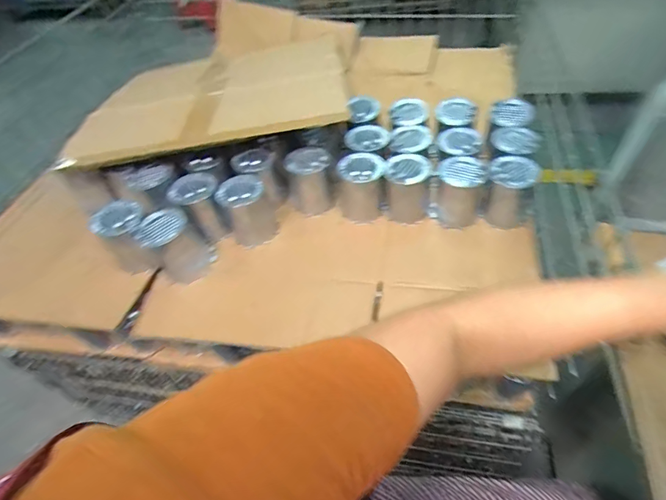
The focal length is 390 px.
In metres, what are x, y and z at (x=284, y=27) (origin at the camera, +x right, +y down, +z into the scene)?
(-0.137, -0.644, 1.145)

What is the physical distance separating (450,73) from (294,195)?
0.585m

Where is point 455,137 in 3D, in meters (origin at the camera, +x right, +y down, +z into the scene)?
(0.255, -0.233, 0.787)

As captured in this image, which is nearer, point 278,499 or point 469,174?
point 278,499

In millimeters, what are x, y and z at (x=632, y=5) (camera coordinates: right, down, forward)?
(1202, -983, 1455)

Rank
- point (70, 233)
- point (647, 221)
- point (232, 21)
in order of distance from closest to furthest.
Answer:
point (647, 221) → point (70, 233) → point (232, 21)

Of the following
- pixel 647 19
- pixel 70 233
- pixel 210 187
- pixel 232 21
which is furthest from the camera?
pixel 647 19

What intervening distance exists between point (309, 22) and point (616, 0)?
1.268m

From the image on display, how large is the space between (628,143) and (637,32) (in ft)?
5.263

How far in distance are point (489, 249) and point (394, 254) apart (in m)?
0.183

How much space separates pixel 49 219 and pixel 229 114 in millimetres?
447

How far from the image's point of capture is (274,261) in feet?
2.338

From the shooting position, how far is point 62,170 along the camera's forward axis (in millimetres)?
809

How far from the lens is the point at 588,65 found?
1.651 m

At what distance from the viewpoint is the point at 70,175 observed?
2.694 feet

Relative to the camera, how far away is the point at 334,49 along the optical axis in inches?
39.48

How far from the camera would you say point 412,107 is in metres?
0.855

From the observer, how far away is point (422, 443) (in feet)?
2.947

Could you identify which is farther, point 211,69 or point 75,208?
point 211,69

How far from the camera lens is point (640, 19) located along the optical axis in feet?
4.878

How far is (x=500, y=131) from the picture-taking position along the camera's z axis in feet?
2.535

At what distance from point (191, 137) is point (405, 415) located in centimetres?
74.8

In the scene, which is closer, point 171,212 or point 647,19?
point 171,212
